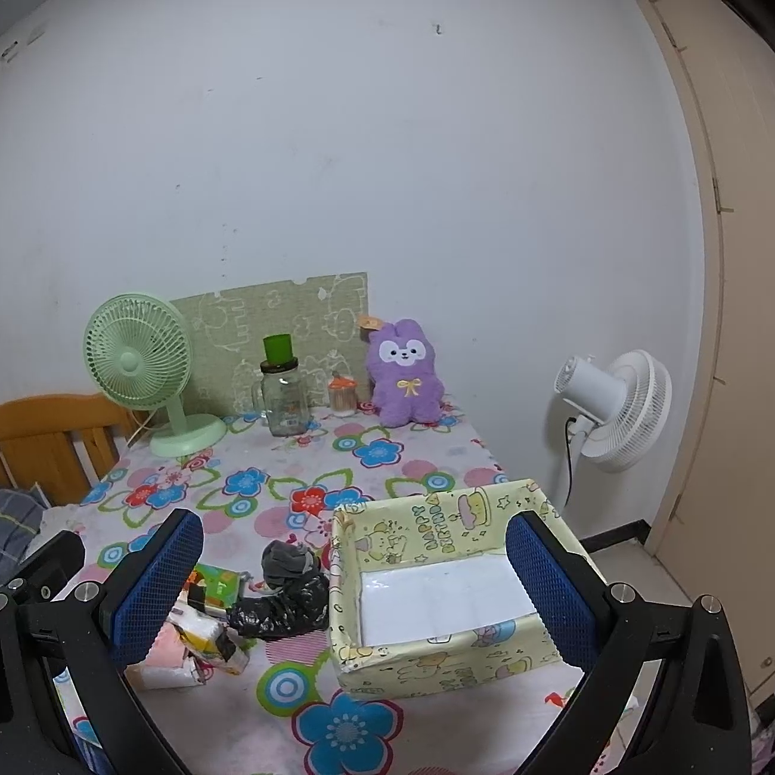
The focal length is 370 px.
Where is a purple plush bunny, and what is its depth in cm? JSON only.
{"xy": [400, 359], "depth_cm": 69.0}
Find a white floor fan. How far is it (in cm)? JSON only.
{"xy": [622, 402], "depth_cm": 63.0}
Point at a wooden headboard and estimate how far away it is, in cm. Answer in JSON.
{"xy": [59, 418], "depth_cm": 76.7}
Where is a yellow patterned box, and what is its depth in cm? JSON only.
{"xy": [414, 531], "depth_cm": 33.1}
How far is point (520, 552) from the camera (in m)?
0.097
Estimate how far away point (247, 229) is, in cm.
67.5
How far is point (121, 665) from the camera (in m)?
0.054
